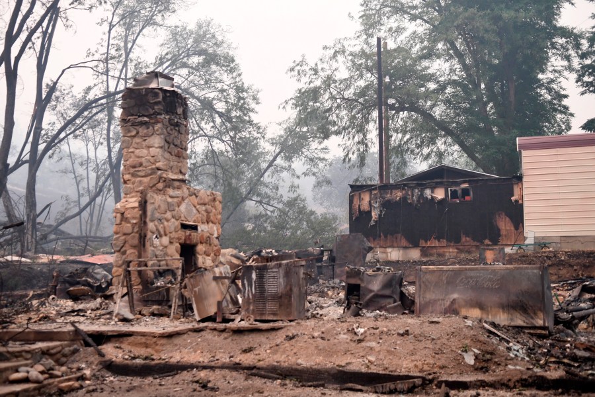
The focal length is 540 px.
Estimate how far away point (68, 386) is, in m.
6.21
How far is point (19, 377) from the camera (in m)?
5.97
